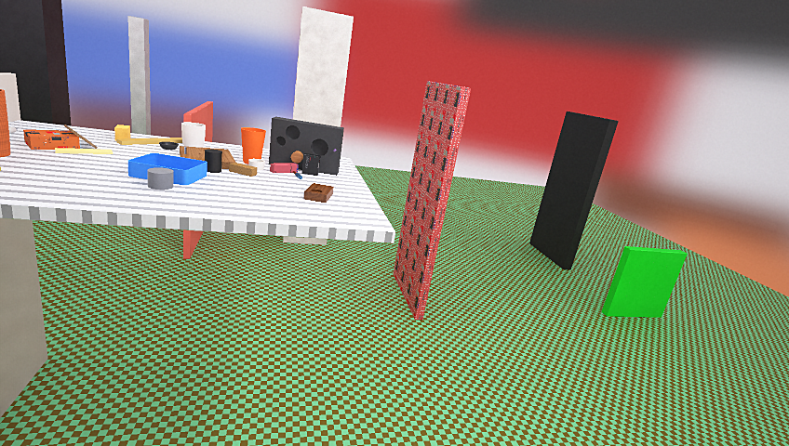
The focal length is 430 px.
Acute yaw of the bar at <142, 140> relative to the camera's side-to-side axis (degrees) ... 55
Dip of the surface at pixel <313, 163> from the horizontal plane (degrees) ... 89
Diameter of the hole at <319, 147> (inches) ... 2
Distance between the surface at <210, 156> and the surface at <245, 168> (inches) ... 4
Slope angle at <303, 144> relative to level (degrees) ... 90
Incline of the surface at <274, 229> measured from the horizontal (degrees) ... 90
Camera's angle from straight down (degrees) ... 71
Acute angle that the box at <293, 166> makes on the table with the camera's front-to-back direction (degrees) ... 43
